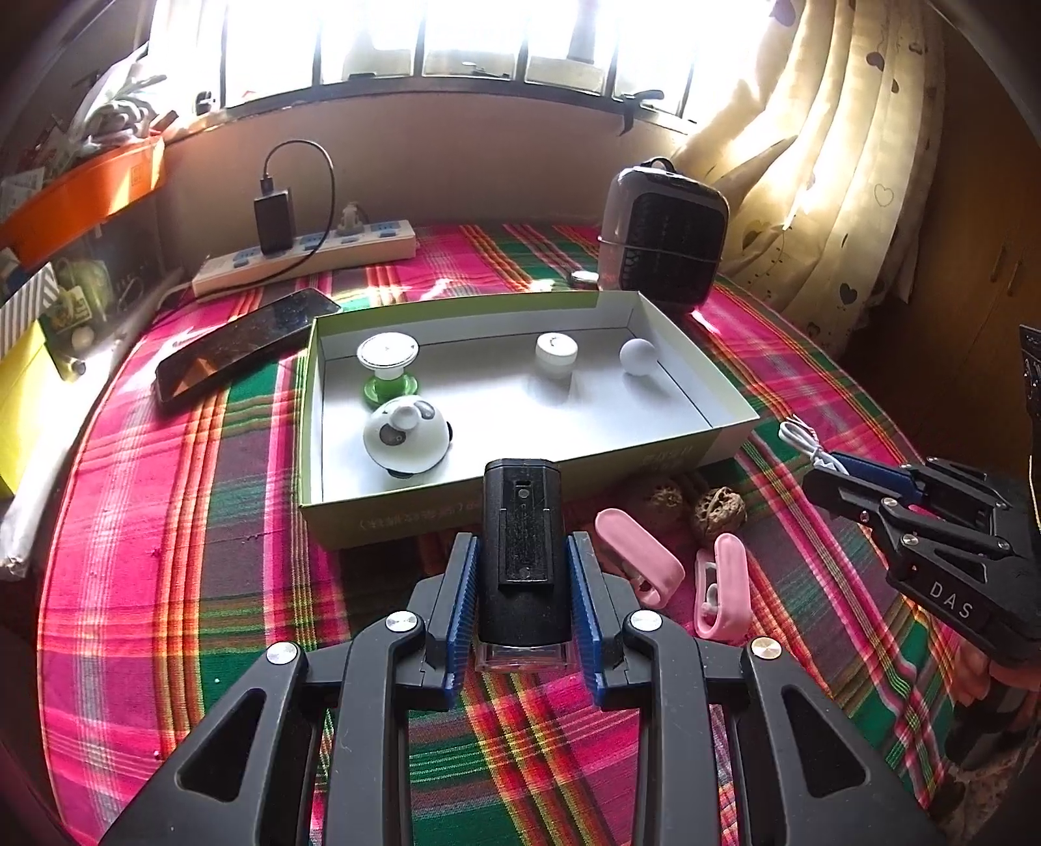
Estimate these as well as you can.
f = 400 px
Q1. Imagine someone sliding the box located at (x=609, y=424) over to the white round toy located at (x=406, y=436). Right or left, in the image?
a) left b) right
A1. a

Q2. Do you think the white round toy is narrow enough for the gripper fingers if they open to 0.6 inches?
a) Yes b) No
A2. b

